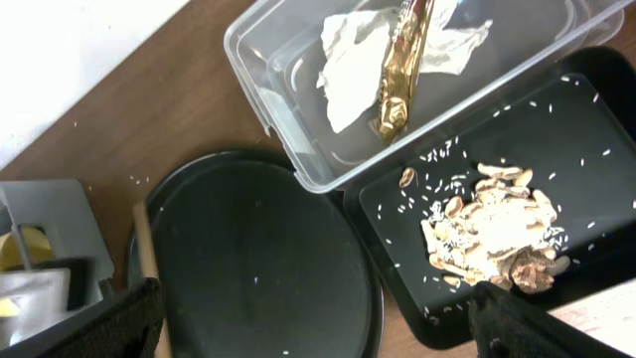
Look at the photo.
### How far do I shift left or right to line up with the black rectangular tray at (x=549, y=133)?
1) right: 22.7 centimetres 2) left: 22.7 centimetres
1)

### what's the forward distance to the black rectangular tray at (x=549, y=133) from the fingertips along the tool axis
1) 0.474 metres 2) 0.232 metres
2)

